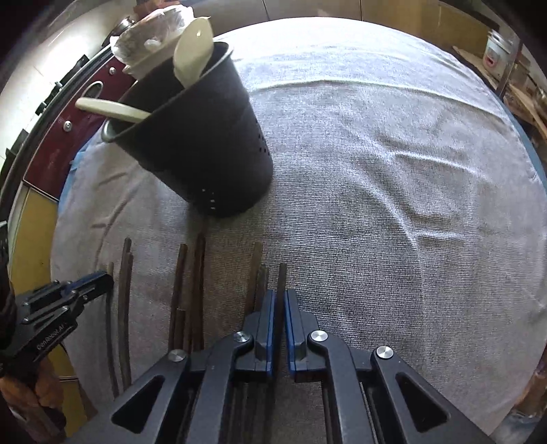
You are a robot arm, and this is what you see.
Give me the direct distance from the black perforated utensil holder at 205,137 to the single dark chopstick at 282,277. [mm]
94 mm
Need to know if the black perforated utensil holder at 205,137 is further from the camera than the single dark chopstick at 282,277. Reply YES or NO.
NO
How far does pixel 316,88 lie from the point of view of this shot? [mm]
180 mm
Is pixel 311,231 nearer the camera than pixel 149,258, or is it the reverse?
pixel 311,231
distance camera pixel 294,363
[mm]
69 mm
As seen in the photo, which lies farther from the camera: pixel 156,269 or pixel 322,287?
pixel 156,269
